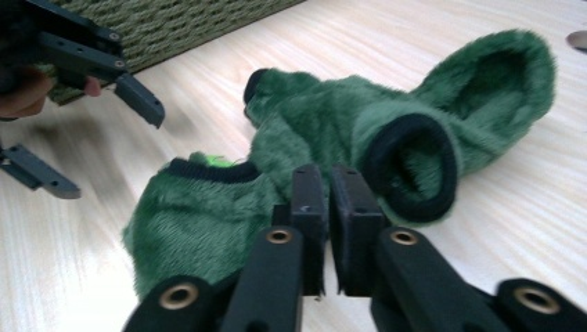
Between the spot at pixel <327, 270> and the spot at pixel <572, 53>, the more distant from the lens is the spot at pixel <572, 53>.
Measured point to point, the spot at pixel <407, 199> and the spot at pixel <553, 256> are 10.0 centimetres apart.
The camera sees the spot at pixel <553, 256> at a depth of 17.0 centimetres.
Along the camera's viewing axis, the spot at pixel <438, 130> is 14.5 centimetres out.
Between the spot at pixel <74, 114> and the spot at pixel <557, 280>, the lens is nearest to the spot at pixel <557, 280>.
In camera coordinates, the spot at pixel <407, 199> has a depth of 14.8 centimetres.
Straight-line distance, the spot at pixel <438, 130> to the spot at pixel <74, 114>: 32.0 centimetres.
